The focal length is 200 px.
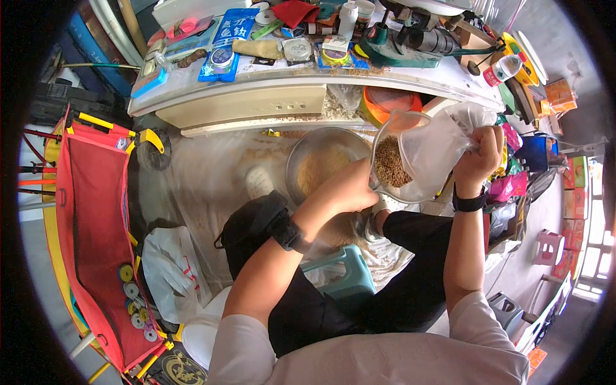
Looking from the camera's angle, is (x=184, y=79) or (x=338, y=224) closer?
(x=184, y=79)

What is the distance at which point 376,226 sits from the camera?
2.382 feet

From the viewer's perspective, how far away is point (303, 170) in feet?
2.599

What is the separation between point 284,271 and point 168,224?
842mm

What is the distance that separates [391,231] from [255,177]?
1.782ft

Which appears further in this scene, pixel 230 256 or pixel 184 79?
pixel 184 79

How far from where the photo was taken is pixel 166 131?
0.719 metres

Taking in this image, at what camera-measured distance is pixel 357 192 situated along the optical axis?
27.4cm

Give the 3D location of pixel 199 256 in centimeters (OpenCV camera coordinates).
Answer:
(-54.2, 30.8, 73.7)

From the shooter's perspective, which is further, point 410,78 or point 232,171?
point 232,171

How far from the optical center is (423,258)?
404mm

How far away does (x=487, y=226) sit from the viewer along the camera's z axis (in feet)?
2.159

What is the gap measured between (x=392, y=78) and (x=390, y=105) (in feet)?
0.805

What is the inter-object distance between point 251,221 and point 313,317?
0.850ft

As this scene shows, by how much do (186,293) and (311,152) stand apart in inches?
31.50

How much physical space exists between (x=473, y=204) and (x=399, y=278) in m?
0.271

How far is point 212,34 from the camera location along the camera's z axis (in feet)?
1.171

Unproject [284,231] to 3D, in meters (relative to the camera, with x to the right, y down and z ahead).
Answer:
(-0.047, 0.058, 0.256)

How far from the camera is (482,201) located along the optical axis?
0.233 m

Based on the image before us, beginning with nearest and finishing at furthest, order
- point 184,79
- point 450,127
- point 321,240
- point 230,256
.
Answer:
point 450,127 → point 230,256 → point 184,79 → point 321,240

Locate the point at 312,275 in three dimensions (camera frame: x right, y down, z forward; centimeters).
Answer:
(-2.9, 38.2, 80.8)

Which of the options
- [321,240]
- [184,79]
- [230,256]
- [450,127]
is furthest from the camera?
[321,240]

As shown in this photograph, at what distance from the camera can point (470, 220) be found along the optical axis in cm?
24.4
